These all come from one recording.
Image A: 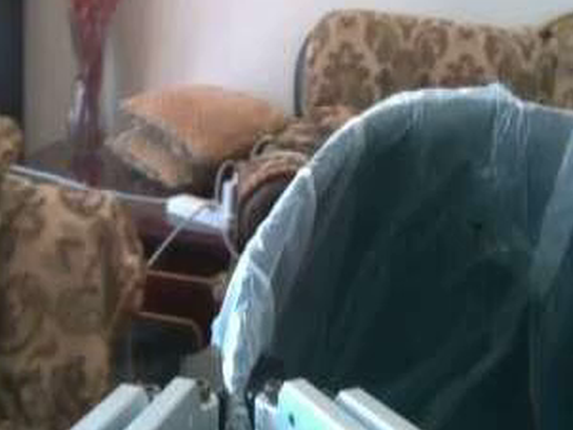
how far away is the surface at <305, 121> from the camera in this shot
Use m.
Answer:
about 1.71 meters
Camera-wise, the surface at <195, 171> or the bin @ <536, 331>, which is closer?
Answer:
the bin @ <536, 331>
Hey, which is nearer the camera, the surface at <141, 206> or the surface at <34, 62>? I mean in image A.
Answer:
the surface at <141, 206>
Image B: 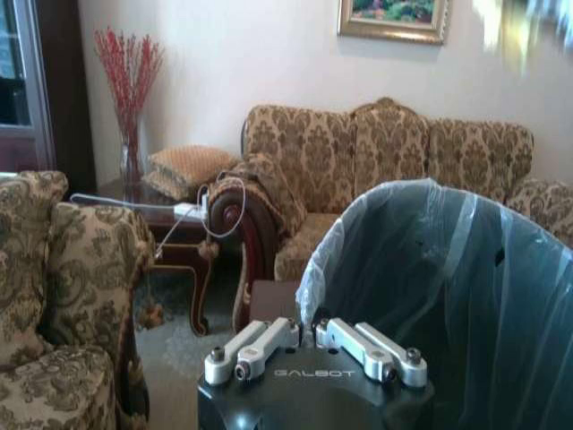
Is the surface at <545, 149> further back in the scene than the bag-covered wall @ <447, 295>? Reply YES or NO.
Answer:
YES
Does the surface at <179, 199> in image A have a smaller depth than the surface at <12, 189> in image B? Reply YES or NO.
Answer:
NO
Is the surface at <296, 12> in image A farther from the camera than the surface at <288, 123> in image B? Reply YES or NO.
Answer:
YES
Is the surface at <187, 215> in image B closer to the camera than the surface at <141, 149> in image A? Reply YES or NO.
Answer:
YES
